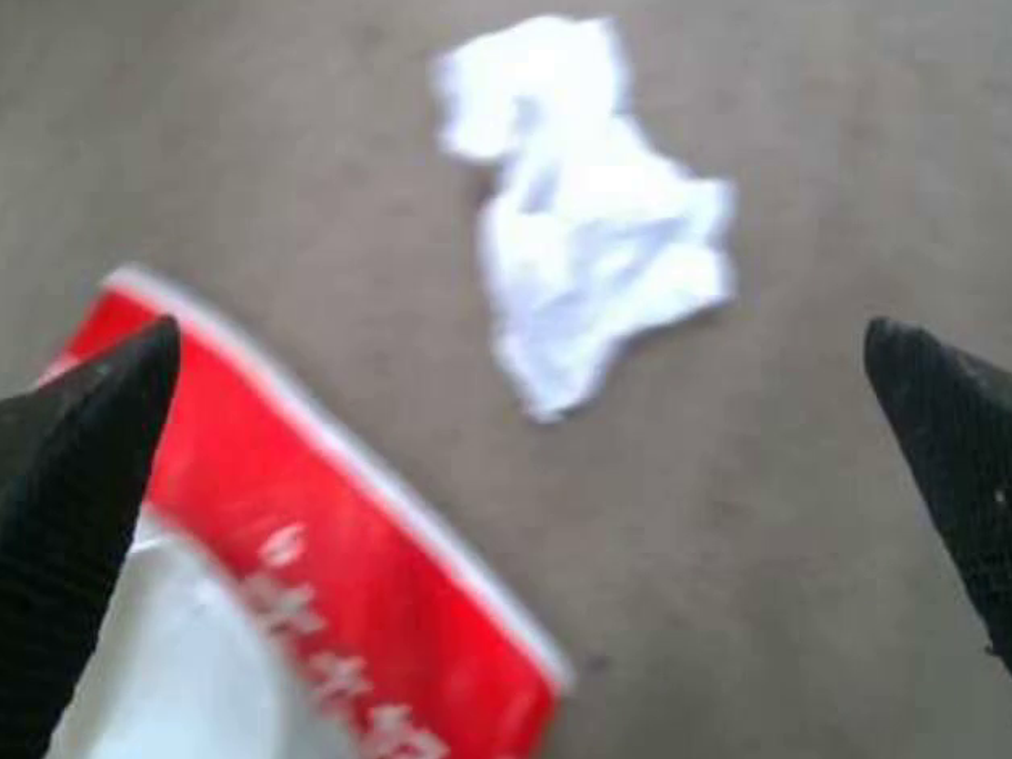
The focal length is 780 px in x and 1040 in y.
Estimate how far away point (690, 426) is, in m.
0.276
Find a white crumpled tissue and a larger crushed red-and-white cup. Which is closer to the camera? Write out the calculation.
White crumpled tissue: at (579, 208), depth ≈ 27.7 cm
Larger crushed red-and-white cup: at (323, 606), depth ≈ 24.1 cm
Compare the depths: 24.1 < 27.7
Closer to the camera: larger crushed red-and-white cup
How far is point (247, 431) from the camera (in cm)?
24.8
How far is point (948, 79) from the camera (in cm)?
32.1
